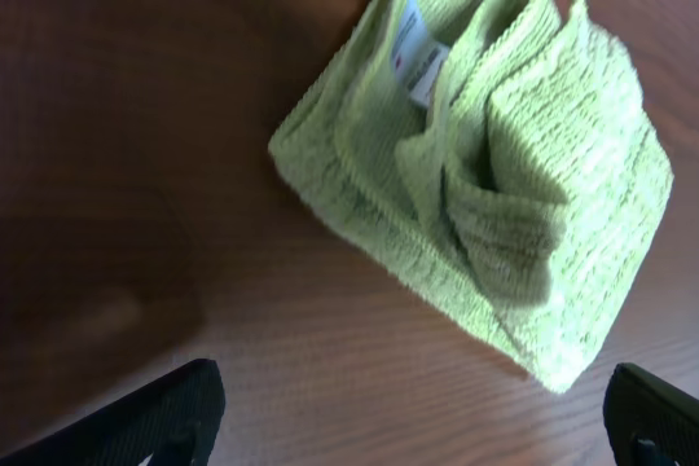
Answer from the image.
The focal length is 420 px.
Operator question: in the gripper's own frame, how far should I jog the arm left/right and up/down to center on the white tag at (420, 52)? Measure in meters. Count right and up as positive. 0.004, 0.065
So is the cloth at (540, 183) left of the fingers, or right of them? right
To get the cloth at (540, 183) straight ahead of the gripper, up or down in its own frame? up
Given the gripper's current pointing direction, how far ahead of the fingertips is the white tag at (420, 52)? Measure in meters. 0.074
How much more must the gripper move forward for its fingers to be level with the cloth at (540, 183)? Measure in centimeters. 3.2
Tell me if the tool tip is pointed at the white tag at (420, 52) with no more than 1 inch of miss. No
